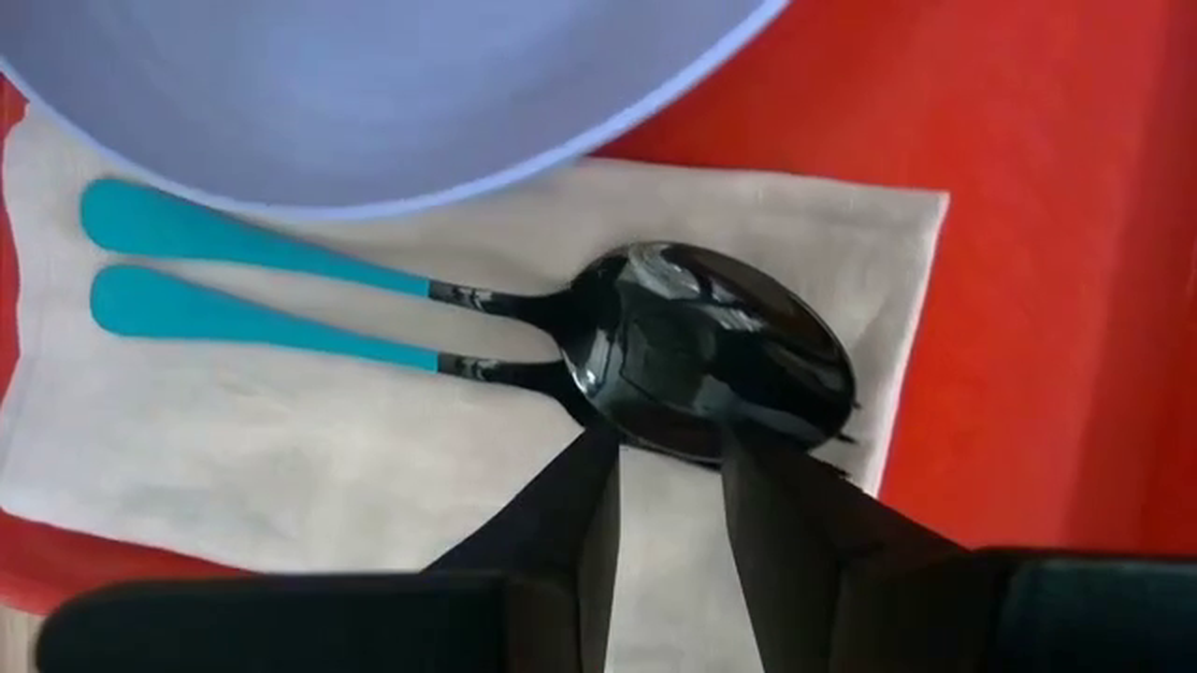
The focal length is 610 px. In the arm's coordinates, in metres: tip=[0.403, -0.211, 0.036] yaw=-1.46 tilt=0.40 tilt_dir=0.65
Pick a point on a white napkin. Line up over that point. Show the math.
White napkin: at (251, 457)
Where the gripper would land: (674, 429)
Error right in the image ≈ -0.115 m
Error up in the image ≈ -0.014 m
Image right, in the arm's axes = (cos(yaw), sin(yaw)) = (cos(-1.46), sin(-1.46)) = (0.111, -0.994)
Image up, in the arm's axes = (-sin(yaw), cos(yaw)) = (0.994, 0.111)
Move = error right × image right + error up × image up = -0.115 × (0.111, -0.994) + (-0.014) × (0.994, 0.111) = (-0.027, 0.113) m
Goal = tip + move = (0.403, -0.211) + (-0.027, 0.113) = (0.376, -0.098) m
Length of the move = √((-0.027)² + 0.113²) = 0.116 m
Lined up before the move (within 0.02 m)? 0.116 ≥ 0.02, so no
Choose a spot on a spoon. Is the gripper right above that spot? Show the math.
Spoon: at (704, 356)
Where the gripper would land: (674, 429)
Error right in the image ≈ 0.006 m
Error up in the image ≈ 0.014 m
Image right, in the arm's axes = (cos(yaw), sin(yaw)) = (cos(-1.46), sin(-1.46)) = (0.111, -0.994)
Image up, in the arm's axes = (-sin(yaw), cos(yaw)) = (0.994, 0.111)
Move = error right × image right + error up × image up = 0.006 × (0.111, -0.994) + 0.014 × (0.994, 0.111) = (0.015, -0.004) m
Goal = tip + move = (0.403, -0.211) + (0.015, -0.004) = (0.418, -0.215) m
Length of the move = √(0.015² + (-0.004)²) = 0.016 m
Lined up (within 0.02 m)? 0.016 < 0.02, so yes
